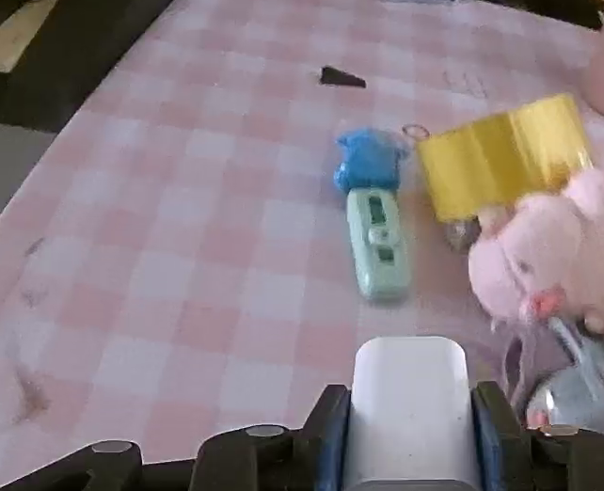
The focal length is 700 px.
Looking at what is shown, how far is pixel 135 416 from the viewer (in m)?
0.267

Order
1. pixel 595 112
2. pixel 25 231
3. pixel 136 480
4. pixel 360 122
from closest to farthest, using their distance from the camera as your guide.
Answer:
1. pixel 136 480
2. pixel 25 231
3. pixel 360 122
4. pixel 595 112

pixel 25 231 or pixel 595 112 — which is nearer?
pixel 25 231

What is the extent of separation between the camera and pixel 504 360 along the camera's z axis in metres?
0.306

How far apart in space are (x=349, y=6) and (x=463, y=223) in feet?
1.012

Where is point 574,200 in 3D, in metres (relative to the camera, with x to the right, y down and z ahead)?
(0.119, -0.020, 0.293)

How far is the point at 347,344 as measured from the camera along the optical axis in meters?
0.306

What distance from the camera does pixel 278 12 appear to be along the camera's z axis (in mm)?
546

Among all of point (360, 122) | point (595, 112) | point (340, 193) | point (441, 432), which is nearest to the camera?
point (441, 432)

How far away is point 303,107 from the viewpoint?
0.445 metres

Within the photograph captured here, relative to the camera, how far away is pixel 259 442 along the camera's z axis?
0.329ft

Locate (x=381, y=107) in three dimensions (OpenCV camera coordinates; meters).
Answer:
(0.051, -0.091, 0.457)

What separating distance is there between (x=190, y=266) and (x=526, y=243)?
6.05 inches

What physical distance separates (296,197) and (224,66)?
0.148m

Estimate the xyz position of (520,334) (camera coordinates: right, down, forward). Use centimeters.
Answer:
(9.1, 3.8, 28.4)

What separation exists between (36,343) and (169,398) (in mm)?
65

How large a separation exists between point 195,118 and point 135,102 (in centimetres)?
4.2

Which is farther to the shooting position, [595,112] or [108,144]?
[595,112]

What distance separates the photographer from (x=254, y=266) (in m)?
0.335

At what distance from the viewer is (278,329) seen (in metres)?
0.309

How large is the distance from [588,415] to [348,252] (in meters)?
0.147

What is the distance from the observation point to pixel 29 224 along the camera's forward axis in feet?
1.110
